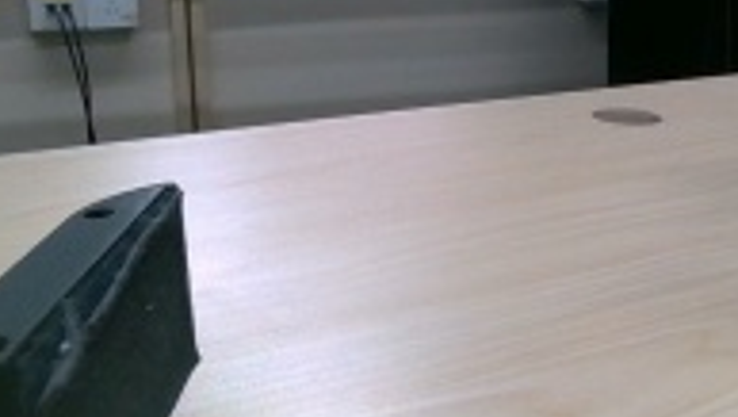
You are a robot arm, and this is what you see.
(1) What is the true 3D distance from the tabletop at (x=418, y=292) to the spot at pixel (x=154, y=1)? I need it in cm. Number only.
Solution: 119.6
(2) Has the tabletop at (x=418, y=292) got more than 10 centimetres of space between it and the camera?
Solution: Yes
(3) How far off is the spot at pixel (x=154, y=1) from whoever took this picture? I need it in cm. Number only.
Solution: 138.7
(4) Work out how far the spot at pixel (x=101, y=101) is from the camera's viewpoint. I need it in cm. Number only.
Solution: 142.4
